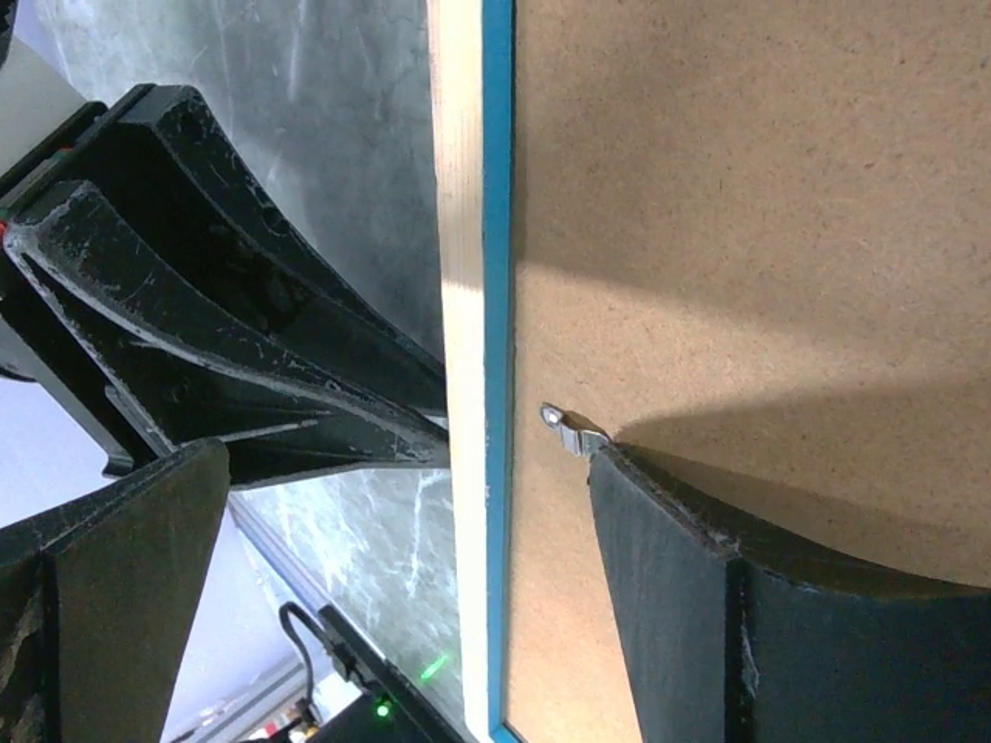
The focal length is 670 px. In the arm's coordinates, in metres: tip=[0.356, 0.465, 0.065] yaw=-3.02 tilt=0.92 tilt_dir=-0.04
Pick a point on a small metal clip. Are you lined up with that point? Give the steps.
Small metal clip: at (584, 437)
Spot straight below the gripper: (524, 387)
Error right in the image ≈ 0.020 m
Error up in the image ≈ 0.001 m
Image right, in the arm's axes = (cos(yaw), sin(yaw)) = (cos(-3.02), sin(-3.02)) = (-0.993, -0.121)
Image up, in the arm's axes = (-sin(yaw), cos(yaw)) = (0.121, -0.993)
Move = error right × image right + error up × image up = 0.020 × (-0.993, -0.121) + 0.001 × (0.121, -0.993) = (-0.020, -0.003) m
Target = tip + move = (0.356, 0.465) + (-0.020, -0.003) = (0.336, 0.462) m
Distance to move = √((-0.020)² + (-0.003)²) = 0.02022 m
Lined up (within 0.02 m)? 0.02022 ≥ 0.02, so no
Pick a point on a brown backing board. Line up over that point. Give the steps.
Brown backing board: at (798, 161)
Spot straight below the gripper: (524, 387)
Error right in the image ≈ 0.043 m
Error up in the image ≈ 0.074 m
Image right, in the arm's axes = (cos(yaw), sin(yaw)) = (cos(-3.02), sin(-3.02)) = (-0.993, -0.121)
Image up, in the arm's axes = (-sin(yaw), cos(yaw)) = (0.121, -0.993)
Move = error right × image right + error up × image up = 0.043 × (-0.993, -0.121) + 0.074 × (0.121, -0.993) = (-0.034, -0.079) m
Target = tip + move = (0.356, 0.465) + (-0.034, -0.079) = (0.322, 0.386) m
Distance to move = √((-0.034)² + (-0.079)²) = 0.086 m
Lined up before the move (within 0.02 m)? 0.086 ≥ 0.02, so no
